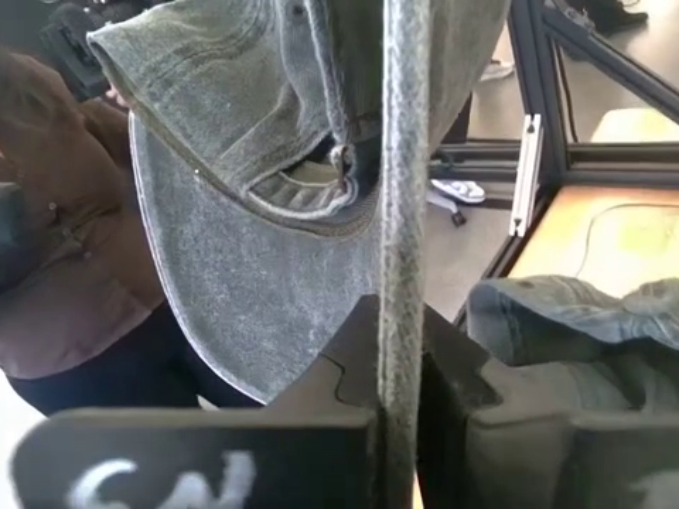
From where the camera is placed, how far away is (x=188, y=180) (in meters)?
0.171

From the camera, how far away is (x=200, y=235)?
0.576ft

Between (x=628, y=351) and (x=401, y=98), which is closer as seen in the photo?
(x=401, y=98)

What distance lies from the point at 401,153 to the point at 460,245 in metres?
1.839

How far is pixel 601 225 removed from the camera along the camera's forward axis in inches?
21.25

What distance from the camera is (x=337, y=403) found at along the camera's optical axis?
61mm

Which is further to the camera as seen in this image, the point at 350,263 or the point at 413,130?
the point at 350,263

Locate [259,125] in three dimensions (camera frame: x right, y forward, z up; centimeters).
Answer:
(-2.6, 14.9, 4.2)

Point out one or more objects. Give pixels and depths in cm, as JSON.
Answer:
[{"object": "brim", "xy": [246, 283], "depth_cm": 17.2}, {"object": "bluish denim cloth", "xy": [625, 335], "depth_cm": 25.2}]

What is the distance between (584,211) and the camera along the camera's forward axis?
570 mm

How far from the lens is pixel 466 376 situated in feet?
0.226

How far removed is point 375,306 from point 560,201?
0.581 metres

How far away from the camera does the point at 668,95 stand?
1.554 feet

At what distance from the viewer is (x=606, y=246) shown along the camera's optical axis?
20.19 inches

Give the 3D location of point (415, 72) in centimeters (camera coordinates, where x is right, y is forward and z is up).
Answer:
(1.0, 6.1, 2.4)

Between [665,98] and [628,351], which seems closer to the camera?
[628,351]

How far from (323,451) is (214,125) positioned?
0.134 m

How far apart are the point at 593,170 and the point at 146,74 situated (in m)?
0.607
